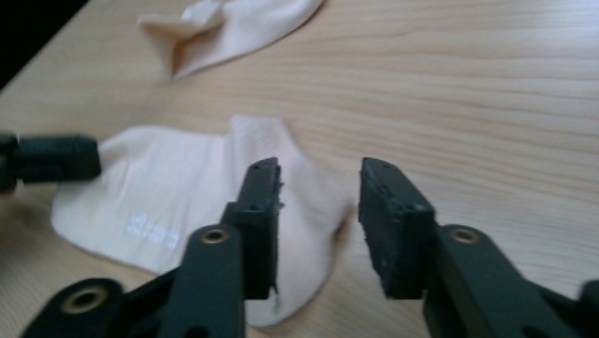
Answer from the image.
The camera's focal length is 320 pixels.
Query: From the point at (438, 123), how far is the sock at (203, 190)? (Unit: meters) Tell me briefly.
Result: A string stretched from the point at (438, 123) to the sock at (203, 190) would measure 0.118 meters.
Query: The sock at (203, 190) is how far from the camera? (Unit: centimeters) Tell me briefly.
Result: Seen from the camera, the sock at (203, 190) lies at a depth of 16.9 centimeters.
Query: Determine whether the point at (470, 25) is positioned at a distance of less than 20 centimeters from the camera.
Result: Yes.
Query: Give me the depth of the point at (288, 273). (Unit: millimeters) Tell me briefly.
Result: In camera coordinates, the point at (288, 273) has a depth of 130 millimeters.
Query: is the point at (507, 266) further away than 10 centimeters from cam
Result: No.
